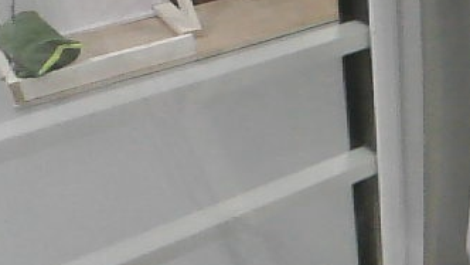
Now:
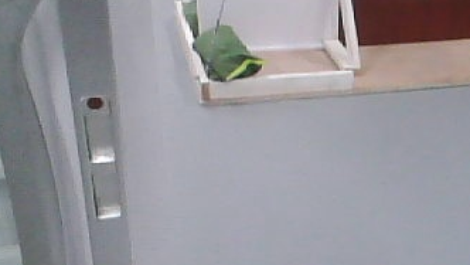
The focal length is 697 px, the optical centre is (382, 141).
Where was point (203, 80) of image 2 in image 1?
[11, 80]
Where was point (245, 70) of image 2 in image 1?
[60, 58]
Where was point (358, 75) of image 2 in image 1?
[200, 37]
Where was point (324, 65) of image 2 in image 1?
[159, 34]
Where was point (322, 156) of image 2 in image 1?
[172, 139]
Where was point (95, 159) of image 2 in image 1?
out of view
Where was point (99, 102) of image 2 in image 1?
out of view
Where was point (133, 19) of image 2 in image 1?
out of view
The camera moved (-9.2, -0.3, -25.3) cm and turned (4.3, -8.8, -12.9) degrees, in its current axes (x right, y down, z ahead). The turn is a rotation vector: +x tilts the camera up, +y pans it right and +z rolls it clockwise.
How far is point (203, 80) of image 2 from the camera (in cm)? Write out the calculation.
Same point in image 1: (11, 80)
Lens distortion: too large to triangulate
Depth ~ 268.8 cm
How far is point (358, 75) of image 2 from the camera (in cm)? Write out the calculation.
Same point in image 1: (200, 37)
Lens distortion: small
With the camera's turn undone = (200, 37) rotated by (-4.3, 8.8, 12.9) degrees = (332, 67)
Shift in x = 332 - 358 = -26 px
Pixels from centre = 332 - 382 = -50 px
Depth = (focal length * move right - pixels from centre * move ahead) / shift = (697 * (-9.2) - (-50) * (-25.3)) / (-26) = (-6412.4 - 1265) / (-26) = -7677.4 / (-26) = 295.3 cm
